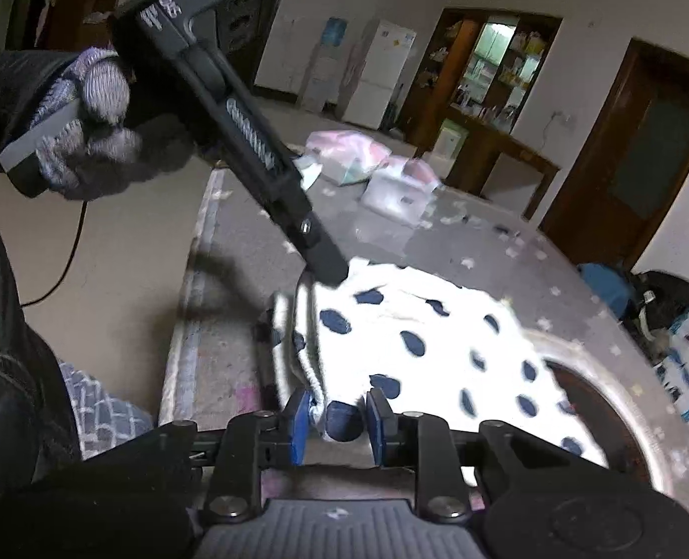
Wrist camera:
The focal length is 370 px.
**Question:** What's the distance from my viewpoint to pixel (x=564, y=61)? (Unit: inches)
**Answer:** Close to 88.5 in.

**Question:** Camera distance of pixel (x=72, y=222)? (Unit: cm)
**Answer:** 132.8 cm from the camera.

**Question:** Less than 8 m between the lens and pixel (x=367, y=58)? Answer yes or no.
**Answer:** yes

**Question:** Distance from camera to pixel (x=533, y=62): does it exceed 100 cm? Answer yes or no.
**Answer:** yes

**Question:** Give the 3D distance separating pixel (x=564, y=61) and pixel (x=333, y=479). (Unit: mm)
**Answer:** It's about 3366 mm.

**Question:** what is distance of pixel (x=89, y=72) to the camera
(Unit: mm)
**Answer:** Its depth is about 129 mm.

